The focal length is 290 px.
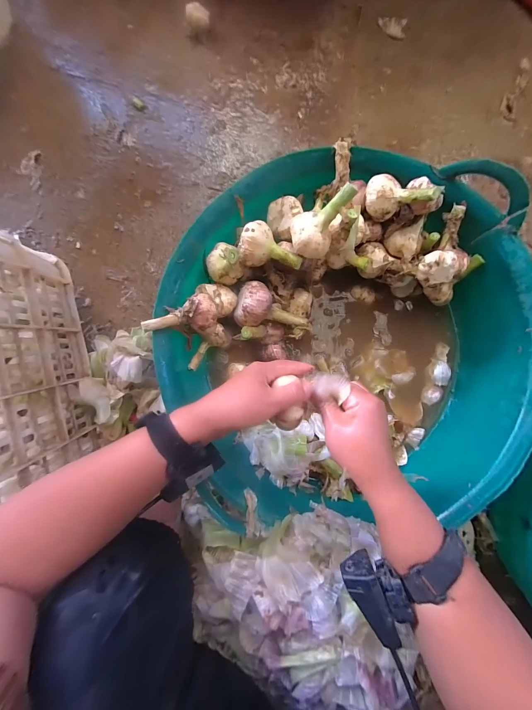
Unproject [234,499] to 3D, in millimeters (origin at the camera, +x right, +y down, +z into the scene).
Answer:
(-43, 196, 390)

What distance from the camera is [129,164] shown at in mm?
566

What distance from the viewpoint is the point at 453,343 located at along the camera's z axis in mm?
513

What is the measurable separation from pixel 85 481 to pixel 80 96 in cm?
71.9

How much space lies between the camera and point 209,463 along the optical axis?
0.998 ft

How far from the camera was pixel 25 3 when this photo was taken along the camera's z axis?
1.838 feet

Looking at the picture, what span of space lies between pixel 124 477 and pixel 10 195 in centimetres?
62.2

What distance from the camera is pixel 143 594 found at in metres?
0.209

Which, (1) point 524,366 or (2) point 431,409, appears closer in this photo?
(1) point 524,366

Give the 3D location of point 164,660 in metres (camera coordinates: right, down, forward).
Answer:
(-0.064, 0.192, 0.180)

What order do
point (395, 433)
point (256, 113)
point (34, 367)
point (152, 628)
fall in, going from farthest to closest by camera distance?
point (256, 113) > point (395, 433) > point (34, 367) > point (152, 628)

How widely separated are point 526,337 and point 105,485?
0.570 m

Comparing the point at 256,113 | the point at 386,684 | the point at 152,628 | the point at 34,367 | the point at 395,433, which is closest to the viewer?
the point at 152,628

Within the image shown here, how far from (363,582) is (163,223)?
618mm

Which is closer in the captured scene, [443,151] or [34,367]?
[34,367]

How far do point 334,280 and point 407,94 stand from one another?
0.474 m

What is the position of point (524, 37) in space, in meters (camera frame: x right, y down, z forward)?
(0.591, -0.725, 0.655)

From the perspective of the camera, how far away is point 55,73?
556 mm

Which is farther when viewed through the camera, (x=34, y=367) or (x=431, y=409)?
(x=431, y=409)

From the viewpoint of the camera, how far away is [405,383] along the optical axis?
0.505 metres

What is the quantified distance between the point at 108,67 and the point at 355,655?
1.002 m

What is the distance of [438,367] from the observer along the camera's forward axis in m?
0.510

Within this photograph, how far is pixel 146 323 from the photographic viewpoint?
35.7 cm
